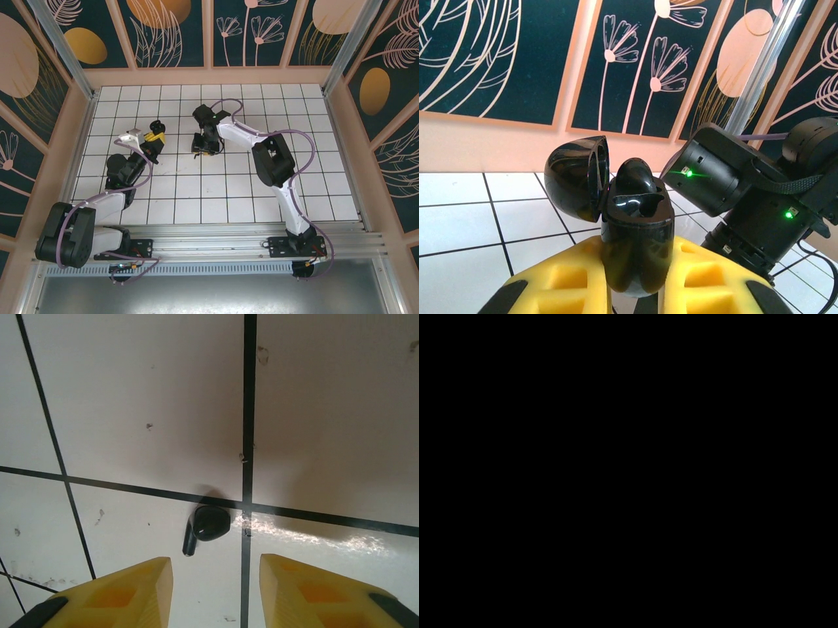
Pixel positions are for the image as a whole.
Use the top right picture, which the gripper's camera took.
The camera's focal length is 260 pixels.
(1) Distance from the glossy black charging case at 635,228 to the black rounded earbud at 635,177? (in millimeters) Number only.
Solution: 25
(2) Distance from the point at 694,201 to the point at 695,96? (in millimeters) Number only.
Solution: 571
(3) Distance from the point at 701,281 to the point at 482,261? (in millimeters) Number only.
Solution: 340
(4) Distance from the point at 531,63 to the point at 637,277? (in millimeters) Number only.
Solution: 478
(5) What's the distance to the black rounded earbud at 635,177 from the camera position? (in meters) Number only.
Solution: 0.08
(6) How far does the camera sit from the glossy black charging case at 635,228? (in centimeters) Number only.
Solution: 6
